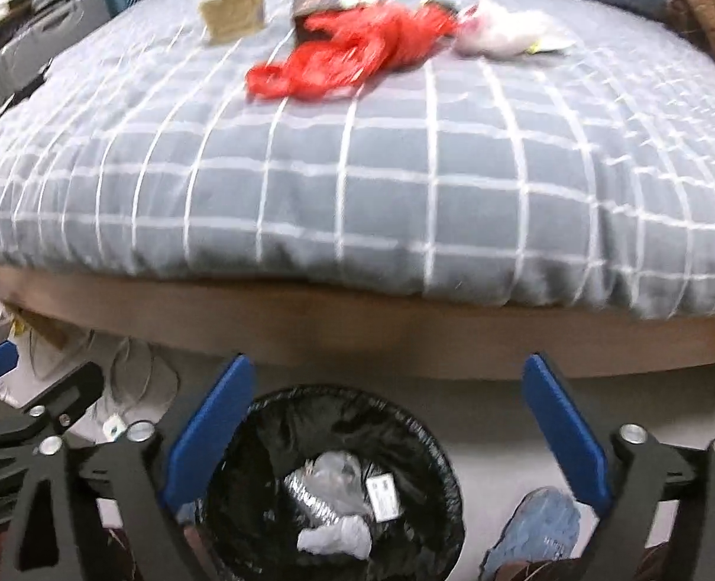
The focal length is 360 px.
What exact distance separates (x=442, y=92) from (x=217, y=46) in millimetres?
267

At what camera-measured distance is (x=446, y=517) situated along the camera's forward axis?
0.310 meters

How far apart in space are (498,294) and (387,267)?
0.067m

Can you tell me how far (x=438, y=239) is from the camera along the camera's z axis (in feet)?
0.618

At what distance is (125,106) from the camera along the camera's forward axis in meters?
0.251

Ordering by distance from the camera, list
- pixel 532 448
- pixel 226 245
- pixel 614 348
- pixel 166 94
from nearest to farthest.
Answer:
1. pixel 226 245
2. pixel 166 94
3. pixel 614 348
4. pixel 532 448

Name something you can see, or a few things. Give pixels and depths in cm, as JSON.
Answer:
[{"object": "black-lined trash bin", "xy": [442, 554], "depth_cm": 28.5}, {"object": "crumpled white tissue", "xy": [337, 536], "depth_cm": 45.3}, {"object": "red plastic bag", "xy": [347, 46], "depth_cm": 21.4}, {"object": "tan packet", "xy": [233, 12], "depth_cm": 28.7}]

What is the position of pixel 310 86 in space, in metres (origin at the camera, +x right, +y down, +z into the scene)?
(-0.033, -0.131, 0.208)

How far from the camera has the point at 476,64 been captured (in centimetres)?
25.1

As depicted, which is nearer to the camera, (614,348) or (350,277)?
(350,277)

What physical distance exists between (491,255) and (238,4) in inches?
14.03

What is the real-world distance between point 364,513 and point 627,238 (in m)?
0.507

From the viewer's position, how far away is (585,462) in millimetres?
65

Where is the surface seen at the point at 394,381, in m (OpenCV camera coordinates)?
(0.065, 0.166, 0.643)

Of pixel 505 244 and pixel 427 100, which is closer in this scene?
pixel 505 244

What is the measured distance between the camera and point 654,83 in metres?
0.267

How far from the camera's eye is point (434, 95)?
212 millimetres

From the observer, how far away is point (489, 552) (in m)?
0.457
